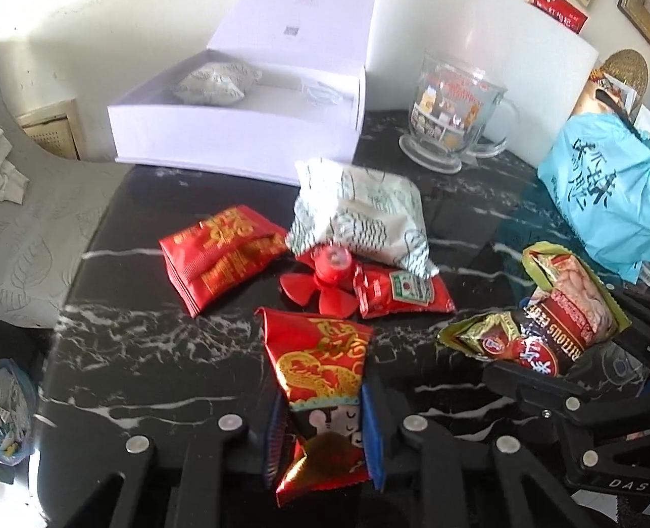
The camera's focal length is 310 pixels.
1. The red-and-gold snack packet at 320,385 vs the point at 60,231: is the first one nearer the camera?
Yes
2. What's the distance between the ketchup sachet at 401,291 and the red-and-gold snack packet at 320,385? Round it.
4 inches
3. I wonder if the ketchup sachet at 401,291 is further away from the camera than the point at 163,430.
Yes
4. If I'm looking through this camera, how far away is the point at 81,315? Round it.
6 inches
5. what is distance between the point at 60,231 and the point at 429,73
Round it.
29 inches
